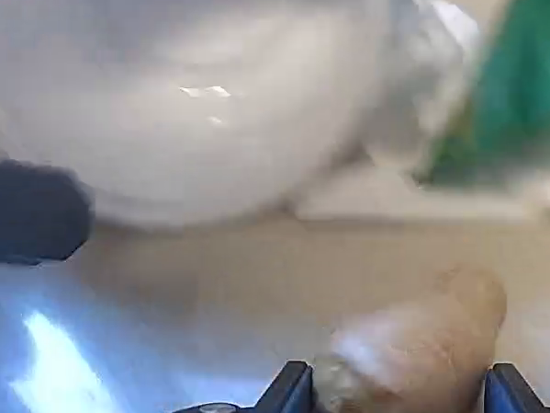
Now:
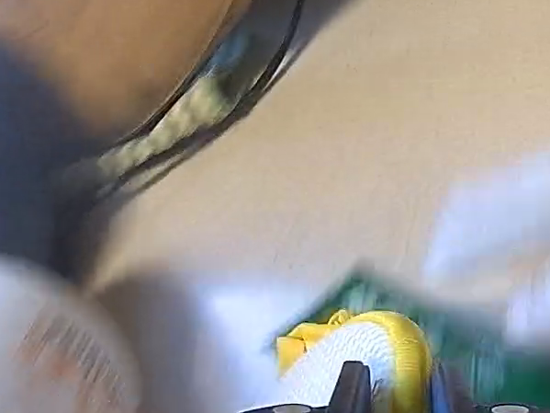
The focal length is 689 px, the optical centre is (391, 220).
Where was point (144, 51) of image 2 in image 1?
out of view
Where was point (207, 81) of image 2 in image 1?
out of view
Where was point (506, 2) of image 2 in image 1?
out of view
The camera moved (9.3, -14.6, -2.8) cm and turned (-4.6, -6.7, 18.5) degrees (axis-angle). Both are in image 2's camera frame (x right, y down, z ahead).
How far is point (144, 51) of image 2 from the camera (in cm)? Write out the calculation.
Same point in image 1: out of view, so can't triangulate
Estimated depth ≈ 37.6 cm
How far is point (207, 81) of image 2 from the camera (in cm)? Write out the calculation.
Same point in image 1: out of view, so can't triangulate
Estimated depth ≈ 38.9 cm
